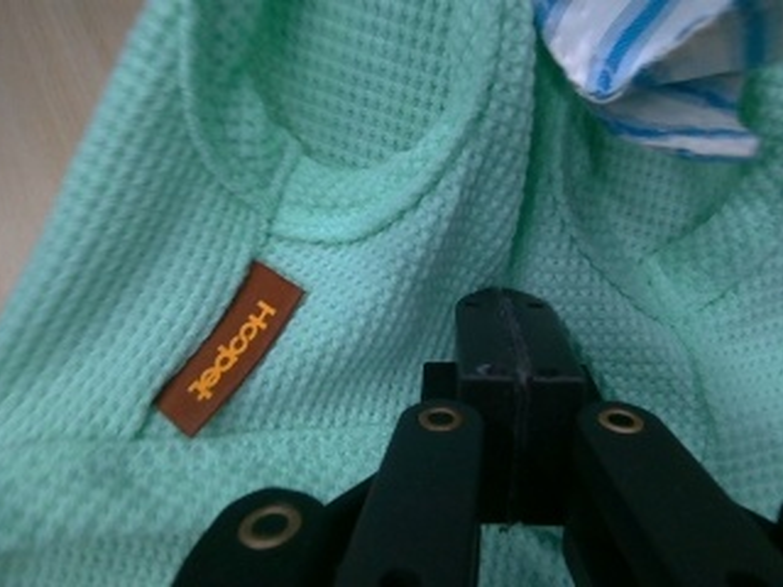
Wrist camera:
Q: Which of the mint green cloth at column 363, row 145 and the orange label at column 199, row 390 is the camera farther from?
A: The mint green cloth, by depth.
